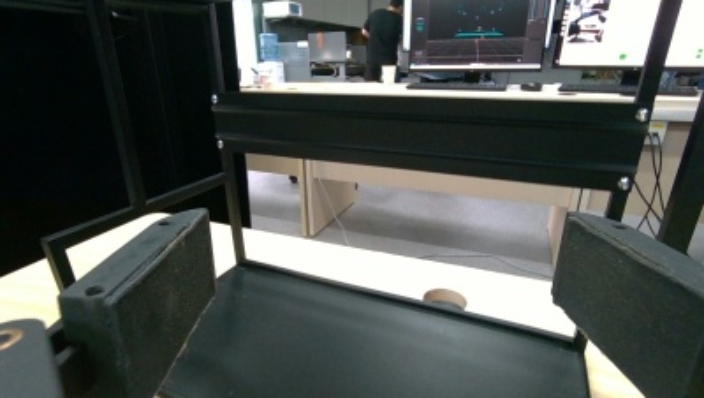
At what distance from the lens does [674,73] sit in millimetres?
1513

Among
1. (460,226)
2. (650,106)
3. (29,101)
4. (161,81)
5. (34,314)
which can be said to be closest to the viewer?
(650,106)

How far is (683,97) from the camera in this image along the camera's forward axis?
1349 mm

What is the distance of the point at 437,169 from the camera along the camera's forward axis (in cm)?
31.4

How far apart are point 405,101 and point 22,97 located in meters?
1.345

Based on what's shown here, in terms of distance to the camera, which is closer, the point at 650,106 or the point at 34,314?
the point at 650,106

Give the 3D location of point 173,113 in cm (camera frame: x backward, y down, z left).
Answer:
(-151.1, -34.0, 71.2)

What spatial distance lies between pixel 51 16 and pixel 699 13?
2.211 metres

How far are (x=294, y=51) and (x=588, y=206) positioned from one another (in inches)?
189.92

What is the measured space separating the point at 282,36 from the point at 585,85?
486.0cm

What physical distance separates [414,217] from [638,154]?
2076mm

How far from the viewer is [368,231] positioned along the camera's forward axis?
2167mm

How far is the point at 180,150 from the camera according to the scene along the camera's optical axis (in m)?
1.573

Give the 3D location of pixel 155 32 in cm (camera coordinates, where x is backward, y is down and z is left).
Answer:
(-135.7, -59.7, 70.4)

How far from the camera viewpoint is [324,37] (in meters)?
5.542

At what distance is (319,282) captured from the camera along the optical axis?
41.8 centimetres

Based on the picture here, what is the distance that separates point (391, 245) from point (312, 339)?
167.7 centimetres

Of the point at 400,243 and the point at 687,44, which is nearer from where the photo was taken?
the point at 687,44

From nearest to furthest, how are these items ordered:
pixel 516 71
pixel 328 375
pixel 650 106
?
pixel 650 106, pixel 328 375, pixel 516 71

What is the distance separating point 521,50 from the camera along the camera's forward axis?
177.6cm

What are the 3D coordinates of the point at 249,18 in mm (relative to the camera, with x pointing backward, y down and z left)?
(-5166, -2451, 1400)

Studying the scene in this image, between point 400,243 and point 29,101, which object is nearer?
point 29,101

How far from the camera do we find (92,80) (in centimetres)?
133.1
